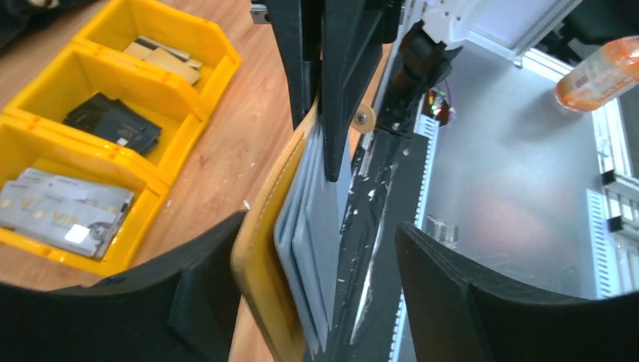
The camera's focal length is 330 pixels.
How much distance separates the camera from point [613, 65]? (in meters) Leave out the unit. 0.637
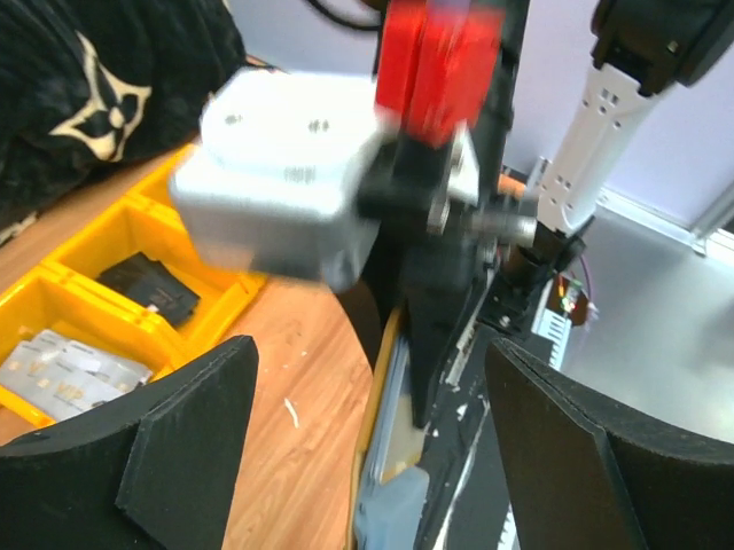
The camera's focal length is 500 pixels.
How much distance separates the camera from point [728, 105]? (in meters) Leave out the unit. 0.705
